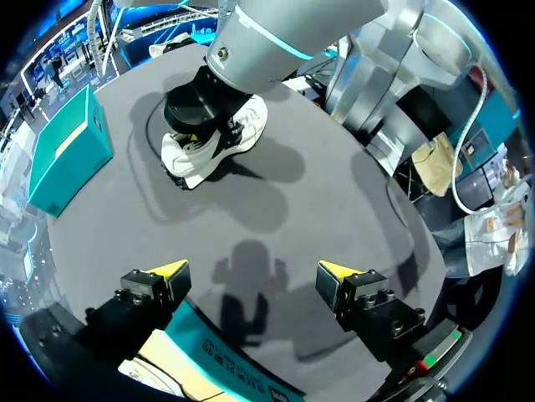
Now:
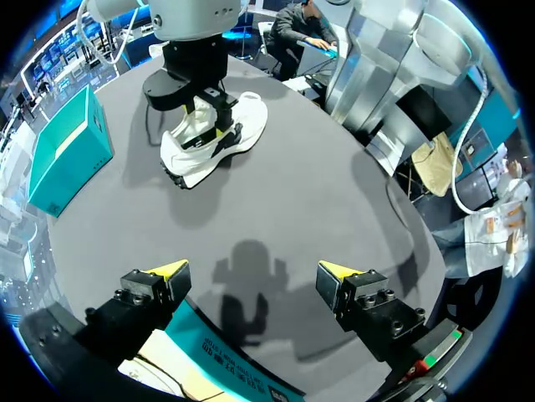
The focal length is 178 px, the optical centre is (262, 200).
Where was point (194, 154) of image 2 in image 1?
[195, 156]
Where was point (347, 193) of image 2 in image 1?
[347, 193]
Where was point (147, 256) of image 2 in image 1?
[148, 257]
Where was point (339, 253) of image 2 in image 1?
[339, 253]
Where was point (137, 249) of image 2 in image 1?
[137, 250]
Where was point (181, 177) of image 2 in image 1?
[183, 178]
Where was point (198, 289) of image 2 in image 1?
[198, 289]
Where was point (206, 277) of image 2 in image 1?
[206, 277]
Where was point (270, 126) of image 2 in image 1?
[270, 127]
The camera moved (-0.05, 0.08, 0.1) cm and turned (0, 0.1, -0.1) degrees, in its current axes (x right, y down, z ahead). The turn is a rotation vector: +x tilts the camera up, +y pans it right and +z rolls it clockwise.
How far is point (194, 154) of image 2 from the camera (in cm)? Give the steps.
In image 1: (195, 156)
Lens distortion: too large to triangulate
Depth by eye: about 28.9 cm
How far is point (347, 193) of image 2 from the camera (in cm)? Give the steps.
In image 1: (347, 193)
Lens distortion: too large to triangulate
Depth by eye: about 39.7 cm
